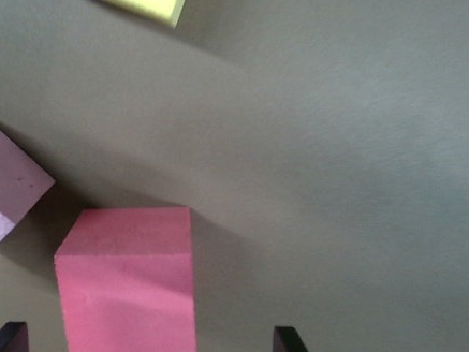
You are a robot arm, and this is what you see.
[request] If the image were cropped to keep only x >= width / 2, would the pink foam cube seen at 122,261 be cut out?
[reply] yes
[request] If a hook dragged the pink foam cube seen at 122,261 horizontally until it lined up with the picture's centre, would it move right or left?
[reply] right
